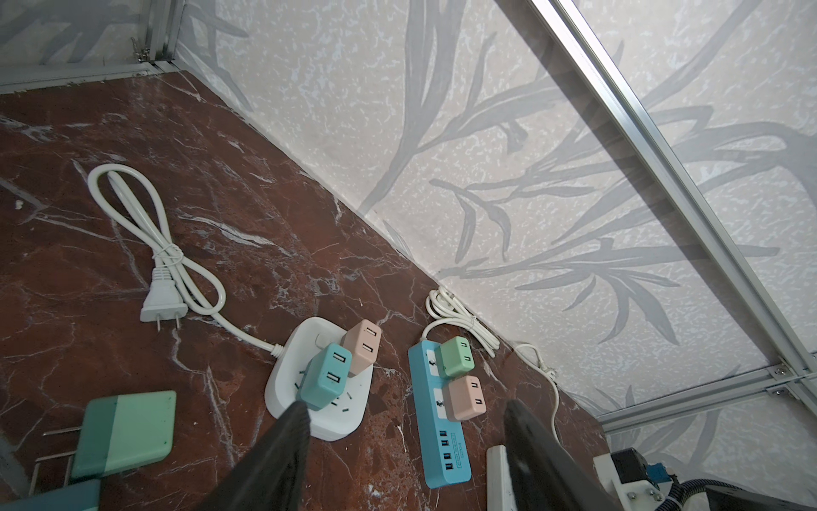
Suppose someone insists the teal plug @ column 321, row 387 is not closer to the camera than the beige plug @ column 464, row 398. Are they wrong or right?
wrong
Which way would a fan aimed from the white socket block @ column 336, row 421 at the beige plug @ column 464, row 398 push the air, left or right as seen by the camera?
right
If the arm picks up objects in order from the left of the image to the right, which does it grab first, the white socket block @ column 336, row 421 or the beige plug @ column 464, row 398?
the white socket block
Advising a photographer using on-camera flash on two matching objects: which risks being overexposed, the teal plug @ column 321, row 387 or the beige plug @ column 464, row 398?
the teal plug
